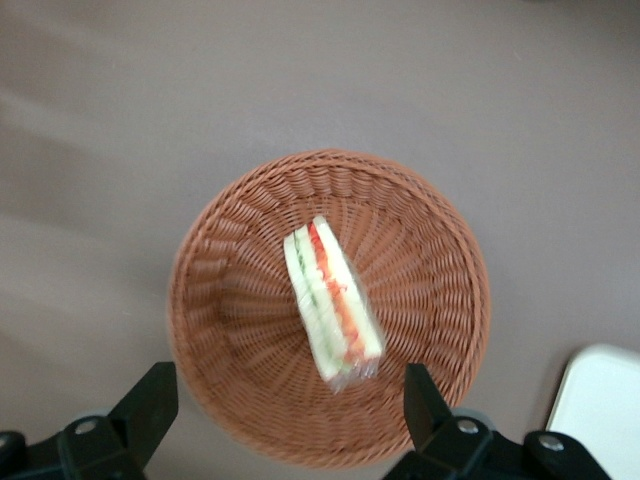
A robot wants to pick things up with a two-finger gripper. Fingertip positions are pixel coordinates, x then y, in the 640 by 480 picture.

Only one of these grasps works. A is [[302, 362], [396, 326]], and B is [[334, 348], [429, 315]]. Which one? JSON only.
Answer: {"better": "A", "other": "finger_hits_object"}

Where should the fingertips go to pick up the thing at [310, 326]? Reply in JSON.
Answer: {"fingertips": [[316, 377], [375, 301]]}

